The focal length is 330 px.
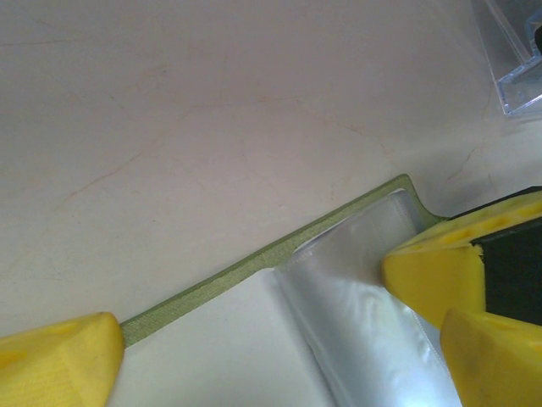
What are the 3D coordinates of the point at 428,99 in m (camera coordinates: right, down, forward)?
(0.083, -0.055, 0.176)

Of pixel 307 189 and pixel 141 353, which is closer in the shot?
pixel 141 353

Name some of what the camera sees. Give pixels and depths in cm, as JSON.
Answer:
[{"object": "sleeve", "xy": [356, 315], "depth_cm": 13.3}]

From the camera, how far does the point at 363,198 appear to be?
145 millimetres

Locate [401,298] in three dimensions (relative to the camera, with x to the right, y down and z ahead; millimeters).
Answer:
(49, 35, 124)

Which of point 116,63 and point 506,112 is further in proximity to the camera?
point 506,112

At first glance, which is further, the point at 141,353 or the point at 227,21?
the point at 227,21

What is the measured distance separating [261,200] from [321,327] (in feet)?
0.174

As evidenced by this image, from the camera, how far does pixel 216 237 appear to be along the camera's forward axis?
0.114 metres

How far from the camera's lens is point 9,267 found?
0.290 ft

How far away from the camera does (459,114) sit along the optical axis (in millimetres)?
185

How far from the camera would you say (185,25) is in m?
0.122

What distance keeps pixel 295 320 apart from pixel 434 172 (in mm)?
105

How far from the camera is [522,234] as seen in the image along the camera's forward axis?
0.091 metres

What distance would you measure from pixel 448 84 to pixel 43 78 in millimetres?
191

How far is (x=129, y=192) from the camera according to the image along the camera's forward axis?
0.105 metres

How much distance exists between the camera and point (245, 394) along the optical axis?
0.358ft

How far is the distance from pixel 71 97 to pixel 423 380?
172mm
